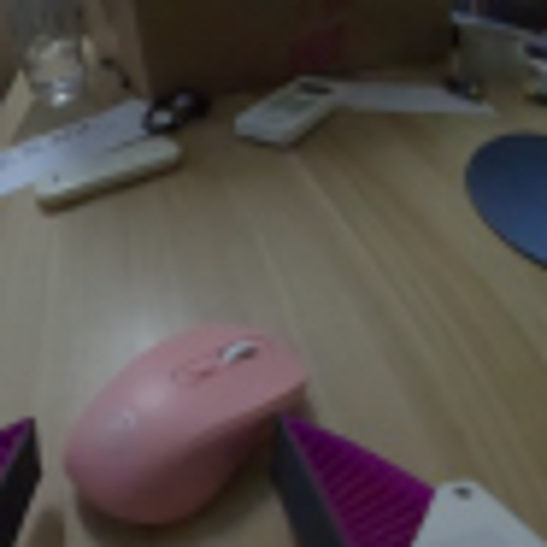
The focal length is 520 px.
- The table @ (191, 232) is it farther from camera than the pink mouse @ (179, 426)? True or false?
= True.
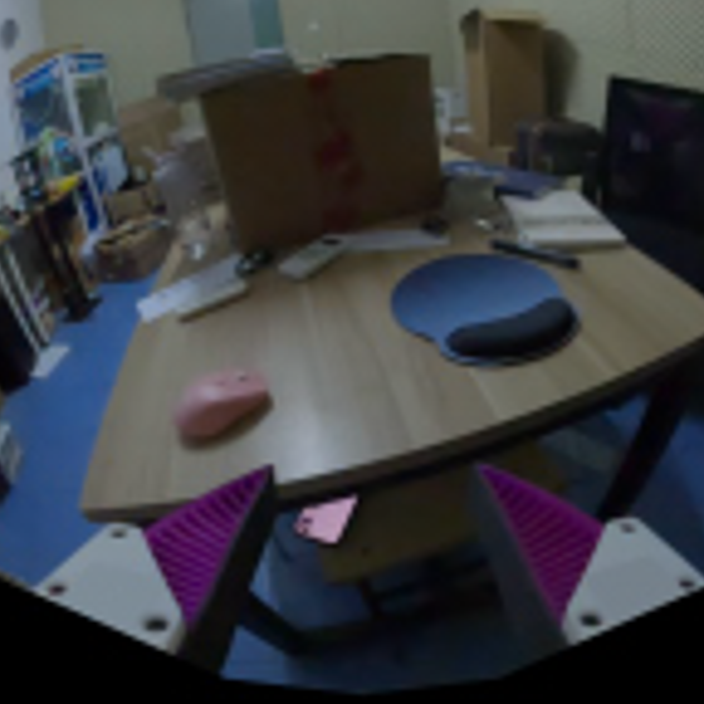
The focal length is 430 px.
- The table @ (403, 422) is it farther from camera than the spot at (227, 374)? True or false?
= False.
